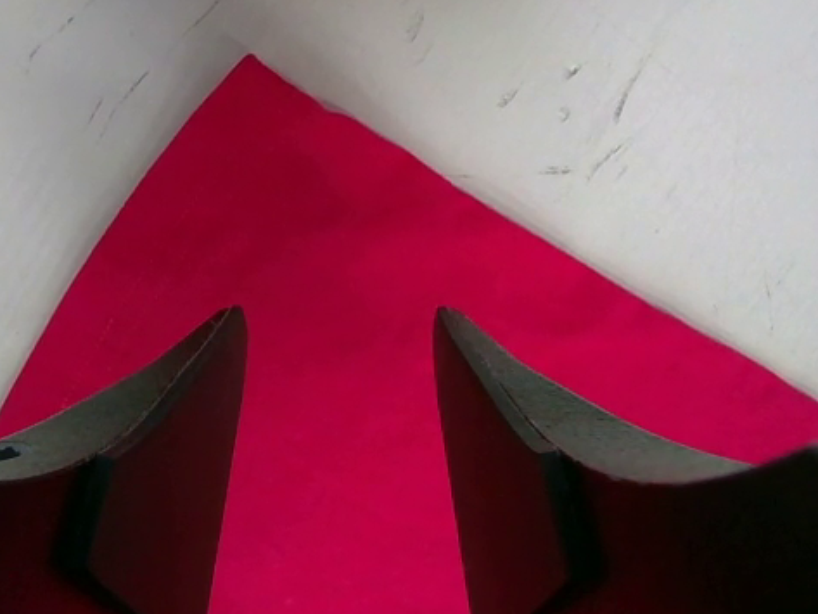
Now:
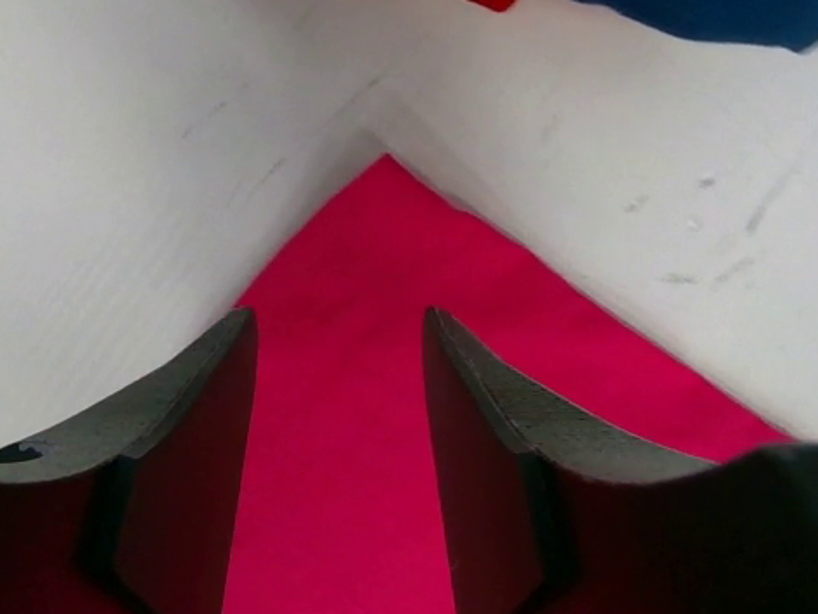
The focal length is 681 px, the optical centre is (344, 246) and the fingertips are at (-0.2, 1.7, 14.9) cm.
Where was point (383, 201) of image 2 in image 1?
[253, 107]
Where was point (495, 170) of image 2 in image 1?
[366, 71]
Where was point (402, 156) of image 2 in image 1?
[268, 60]
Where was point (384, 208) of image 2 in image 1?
[255, 115]
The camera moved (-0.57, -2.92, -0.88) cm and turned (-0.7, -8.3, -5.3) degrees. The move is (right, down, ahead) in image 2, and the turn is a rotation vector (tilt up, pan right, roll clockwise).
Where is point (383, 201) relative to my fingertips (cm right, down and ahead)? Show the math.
In image 1: (253, 107)
Lens distortion: small
Without the rotation = (253, 107) rotated by (0.7, 8.3, 5.3) degrees = (365, 96)
Parallax in y = 96 − 201 = -105 px
Pixels from centre = 96 − 246 = -150 px
Depth = (focal length × move down − pixels from centre × move ahead) / parallax = (681 × (-2.92) − (-150) × (-0.88)) / (-105) = (-1988.52 − 132) / (-105) = -2120.52 / (-105) = 20.2 cm
Right of the camera = (x − centre x) × depth / focal length = (383 − 344) × 20.2 / 681 = 1.2 cm
Down from the camera = (y − centre y) × depth / focal length = (201 − 246) × 20.2 / 681 = -1.3 cm
From the fingertips = (right, down, depth) − fingertips = (1.2, -1.3, 20.2) − (-0.2, 1.7, 14.9) = (1.4, -3.0, 5.3) cm
Is that point where the fingertips would close? no
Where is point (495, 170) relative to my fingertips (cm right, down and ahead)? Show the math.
In image 1: (366, 71)
Lens distortion: small
Without the rotation = (366, 71) rotated by (0.7, 8.3, 5.3) degrees = (483, 66)
Parallax in y = 66 − 170 = -104 px
Pixels from centre = 66 − 246 = -180 px
Depth = (focal length × move down − pixels from centre × move ahead) / parallax = (681 × (-2.92) − (-180) × (-0.88)) / (-104) = (-1988.52 − 158.4) / (-104) = -2146.92 / (-104) = 20.6 cm
Right of the camera = (x − centre x) × depth / focal length = (495 − 344) × 20.6 / 681 = 4.6 cm
Down from the camera = (y − centre y) × depth / focal length = (170 − 246) × 20.6 / 681 = -2.3 cm
From the fingertips = (right, down, depth) − fingertips = (4.6, -2.3, 20.6) − (-0.2, 1.7, 14.9) = (4.8, -4.0, 5.7) cm
Is that point where the fingertips would close? no
